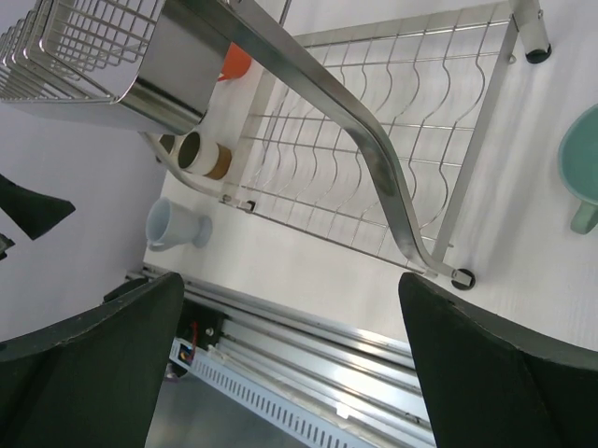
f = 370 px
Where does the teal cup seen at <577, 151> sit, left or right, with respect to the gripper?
Right
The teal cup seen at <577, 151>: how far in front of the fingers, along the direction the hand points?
6.5in
